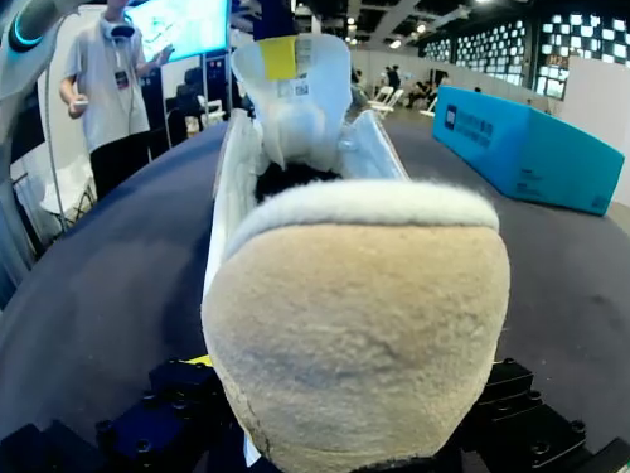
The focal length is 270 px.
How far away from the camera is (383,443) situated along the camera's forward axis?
0.045 metres

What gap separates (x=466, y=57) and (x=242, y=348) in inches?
303.33

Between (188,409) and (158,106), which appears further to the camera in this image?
(158,106)

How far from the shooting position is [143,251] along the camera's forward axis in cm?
21.7

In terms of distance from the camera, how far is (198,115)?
122.27 inches

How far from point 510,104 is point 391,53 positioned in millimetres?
6452

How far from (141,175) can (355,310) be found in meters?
0.507

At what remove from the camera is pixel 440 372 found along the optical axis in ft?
0.147

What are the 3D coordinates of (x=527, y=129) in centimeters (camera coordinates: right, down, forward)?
(27.3, -14.8, 24.5)

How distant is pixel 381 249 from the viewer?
0.046m

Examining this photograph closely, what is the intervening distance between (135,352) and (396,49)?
7.451 metres

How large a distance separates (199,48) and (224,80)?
122.08 inches

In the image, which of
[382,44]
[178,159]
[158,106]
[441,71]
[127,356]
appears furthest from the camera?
[382,44]

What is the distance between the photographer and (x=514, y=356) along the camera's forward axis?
4.62 inches

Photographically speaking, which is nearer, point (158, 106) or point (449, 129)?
point (449, 129)

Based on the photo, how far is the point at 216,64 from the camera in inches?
150.22

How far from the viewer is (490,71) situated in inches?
181.90

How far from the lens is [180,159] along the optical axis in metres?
0.461

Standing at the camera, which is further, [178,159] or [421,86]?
[421,86]

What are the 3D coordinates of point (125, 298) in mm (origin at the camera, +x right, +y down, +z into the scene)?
(-153, 46, 168)

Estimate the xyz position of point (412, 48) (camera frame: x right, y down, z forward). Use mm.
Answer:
(2330, -4888, 5223)

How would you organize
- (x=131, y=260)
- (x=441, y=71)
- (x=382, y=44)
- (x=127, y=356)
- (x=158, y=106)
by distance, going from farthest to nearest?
(x=382, y=44) → (x=441, y=71) → (x=158, y=106) → (x=131, y=260) → (x=127, y=356)

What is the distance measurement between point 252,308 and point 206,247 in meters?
0.189
